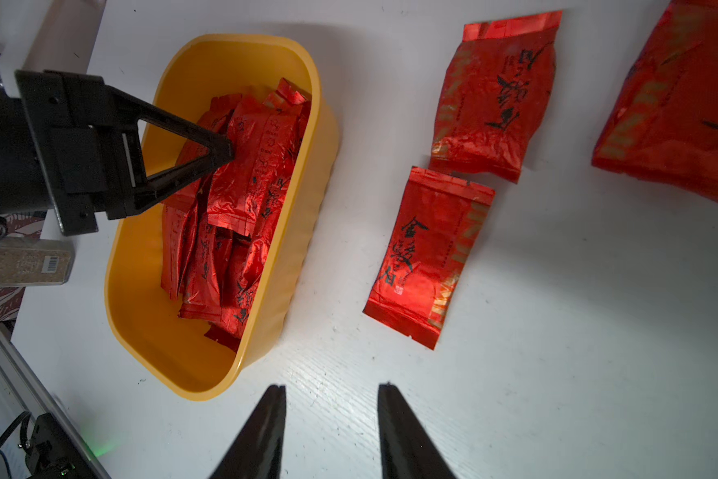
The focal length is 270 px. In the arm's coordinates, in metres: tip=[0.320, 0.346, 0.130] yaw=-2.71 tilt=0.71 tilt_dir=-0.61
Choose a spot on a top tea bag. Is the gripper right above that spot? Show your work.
Top tea bag: pixel (262, 169)
Where the gripper would land: (393, 335)
Error right in the picture ≈ -0.084 m
Error up in the picture ≈ 0.114 m
Picture right, in the arm's axes = (cos(yaw), sin(yaw)) = (cos(-2.71), sin(-2.71)) = (-0.908, -0.418)
Picture up, in the arm's axes = (-sin(yaw), cos(yaw)) = (0.418, -0.908)
Move = error right × picture right + error up × picture up = -0.084 × (-0.908, -0.418) + 0.114 × (0.418, -0.908) = (0.124, -0.068) m
Goal = tip + move = (0.320, 0.346) + (0.124, -0.068) = (0.444, 0.278) m
Distance to move = √(0.124² + (-0.068)²) = 0.141 m
Lined up (within 0.02 m)? 0.141 ≥ 0.02, so no
